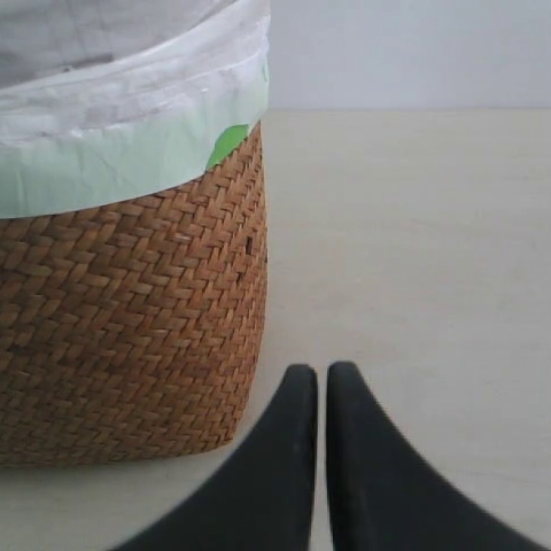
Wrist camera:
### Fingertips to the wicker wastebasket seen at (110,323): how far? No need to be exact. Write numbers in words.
Five inches.

